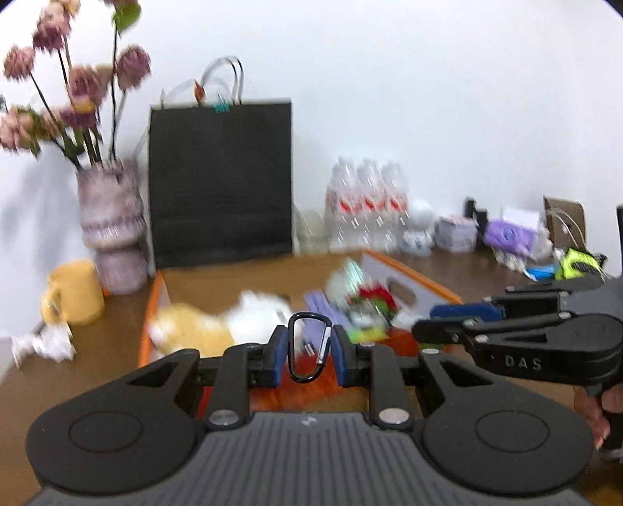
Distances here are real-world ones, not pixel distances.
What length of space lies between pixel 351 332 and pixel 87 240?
1.527 feet

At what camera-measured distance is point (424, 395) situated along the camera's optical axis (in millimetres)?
80

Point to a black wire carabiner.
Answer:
(310, 347)

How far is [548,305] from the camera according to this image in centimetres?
15.2

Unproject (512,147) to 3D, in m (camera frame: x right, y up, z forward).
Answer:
(0.713, 0.400, 0.785)

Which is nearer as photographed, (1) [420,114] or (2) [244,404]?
(2) [244,404]

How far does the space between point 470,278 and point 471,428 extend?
1.899 feet

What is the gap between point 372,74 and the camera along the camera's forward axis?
0.577m

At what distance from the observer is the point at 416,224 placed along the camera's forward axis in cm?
67.4

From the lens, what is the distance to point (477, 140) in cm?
73.0

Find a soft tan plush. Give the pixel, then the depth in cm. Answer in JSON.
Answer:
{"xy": [191, 329], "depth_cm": 21.3}

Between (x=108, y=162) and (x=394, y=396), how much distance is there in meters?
0.514

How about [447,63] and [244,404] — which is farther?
[447,63]

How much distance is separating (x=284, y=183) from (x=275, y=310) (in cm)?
29.8

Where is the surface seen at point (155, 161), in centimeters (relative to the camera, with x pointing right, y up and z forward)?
(-25.6, 16.5, 41.4)

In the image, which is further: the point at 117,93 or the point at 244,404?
the point at 117,93

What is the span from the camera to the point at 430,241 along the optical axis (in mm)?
787

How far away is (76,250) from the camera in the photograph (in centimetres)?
49.7

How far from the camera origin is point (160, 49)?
0.421 meters
